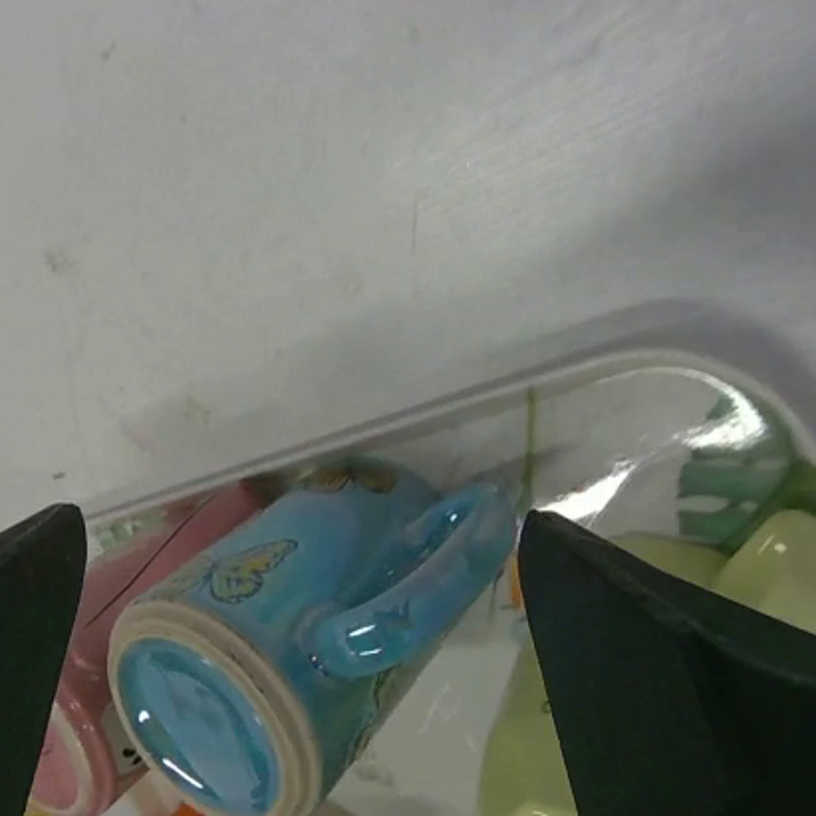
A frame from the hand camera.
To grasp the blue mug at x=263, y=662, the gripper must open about 7.6 centimetres.
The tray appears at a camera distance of 24.8 centimetres.
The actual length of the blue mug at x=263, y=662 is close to 13.4 centimetres.
